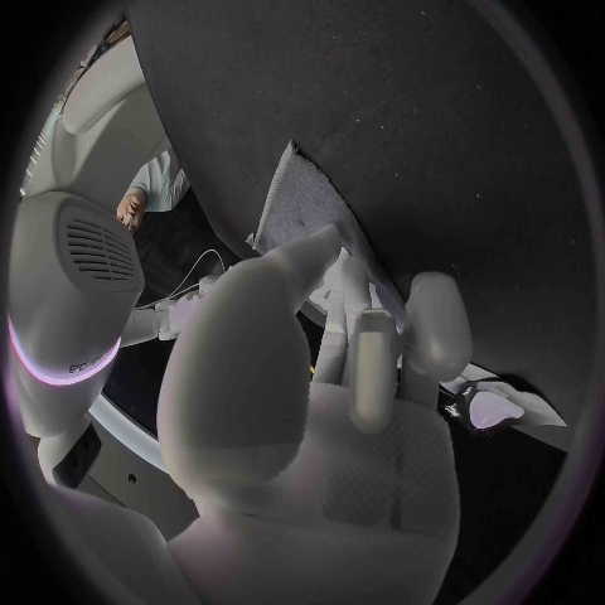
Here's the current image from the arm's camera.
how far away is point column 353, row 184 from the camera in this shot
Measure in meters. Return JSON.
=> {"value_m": 0.090}
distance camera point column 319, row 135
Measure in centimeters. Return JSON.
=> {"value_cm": 7.5}
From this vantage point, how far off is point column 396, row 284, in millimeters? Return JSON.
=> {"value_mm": 139}
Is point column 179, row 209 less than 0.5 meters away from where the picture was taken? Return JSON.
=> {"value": false}
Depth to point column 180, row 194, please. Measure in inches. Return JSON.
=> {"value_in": 29.9}
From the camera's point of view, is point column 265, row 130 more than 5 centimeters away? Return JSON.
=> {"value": true}
